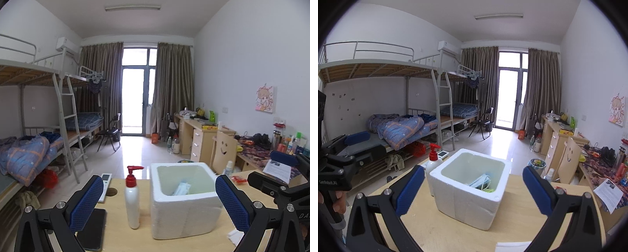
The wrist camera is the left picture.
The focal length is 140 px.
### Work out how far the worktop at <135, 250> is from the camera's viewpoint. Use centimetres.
That's 23.5 cm.

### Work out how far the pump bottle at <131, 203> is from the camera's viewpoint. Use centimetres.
That's 29.1 cm.

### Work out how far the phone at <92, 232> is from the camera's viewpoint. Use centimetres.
That's 26.1 cm.

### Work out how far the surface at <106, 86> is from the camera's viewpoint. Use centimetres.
That's 334.3 cm.

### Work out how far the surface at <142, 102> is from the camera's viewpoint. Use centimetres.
That's 384.8 cm.

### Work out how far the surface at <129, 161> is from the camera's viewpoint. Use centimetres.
That's 237.0 cm.

